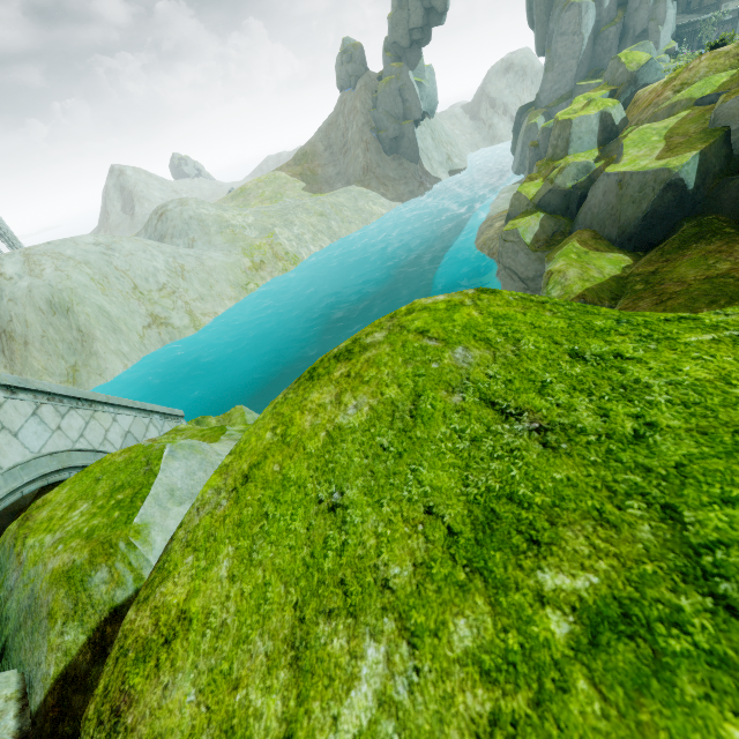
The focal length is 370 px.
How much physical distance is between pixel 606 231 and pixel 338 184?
4459 centimetres

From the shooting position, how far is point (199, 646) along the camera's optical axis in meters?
0.97

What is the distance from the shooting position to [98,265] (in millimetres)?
27047

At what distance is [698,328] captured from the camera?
104 centimetres

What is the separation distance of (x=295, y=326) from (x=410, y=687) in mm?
32808

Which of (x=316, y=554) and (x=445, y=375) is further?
(x=445, y=375)

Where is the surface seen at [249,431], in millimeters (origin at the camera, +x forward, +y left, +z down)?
(1571, 508, 263)

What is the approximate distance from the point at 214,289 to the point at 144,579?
106ft

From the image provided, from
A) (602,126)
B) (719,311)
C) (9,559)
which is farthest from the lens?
(602,126)

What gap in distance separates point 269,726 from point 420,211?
5292cm

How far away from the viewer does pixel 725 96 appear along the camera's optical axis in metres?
13.0

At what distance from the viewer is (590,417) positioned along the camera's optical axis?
3.01 ft

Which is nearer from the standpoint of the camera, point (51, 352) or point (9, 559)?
point (9, 559)

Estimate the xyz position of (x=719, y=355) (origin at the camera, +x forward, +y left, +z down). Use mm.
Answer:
(916, -868, -36)

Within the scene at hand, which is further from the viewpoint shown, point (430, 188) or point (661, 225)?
point (430, 188)

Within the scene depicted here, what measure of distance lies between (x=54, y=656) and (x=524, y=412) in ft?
13.3

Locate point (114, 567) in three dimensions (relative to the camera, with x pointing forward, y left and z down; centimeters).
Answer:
(323, 222, 173)

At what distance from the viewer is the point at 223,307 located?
1241 inches

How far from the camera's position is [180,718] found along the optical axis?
2.83 ft

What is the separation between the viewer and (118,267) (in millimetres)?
27953

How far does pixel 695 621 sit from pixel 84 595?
13.6 ft

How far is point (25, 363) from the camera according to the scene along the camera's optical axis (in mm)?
25078

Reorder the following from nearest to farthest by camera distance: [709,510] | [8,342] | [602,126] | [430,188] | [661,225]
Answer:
[709,510]
[661,225]
[602,126]
[8,342]
[430,188]
